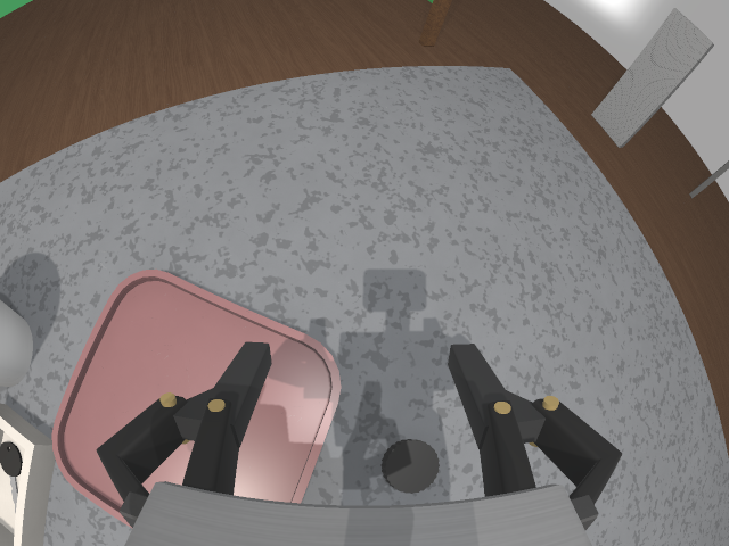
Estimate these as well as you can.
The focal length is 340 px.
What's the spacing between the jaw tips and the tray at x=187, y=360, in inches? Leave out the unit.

5.8

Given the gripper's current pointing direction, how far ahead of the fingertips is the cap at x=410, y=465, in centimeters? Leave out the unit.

4.1

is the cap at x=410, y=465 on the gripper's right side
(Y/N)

Y

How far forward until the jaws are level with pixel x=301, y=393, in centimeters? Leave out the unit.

7.1

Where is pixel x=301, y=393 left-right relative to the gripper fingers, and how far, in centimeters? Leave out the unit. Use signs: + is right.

-3.8

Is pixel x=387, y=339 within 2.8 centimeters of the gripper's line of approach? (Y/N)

N

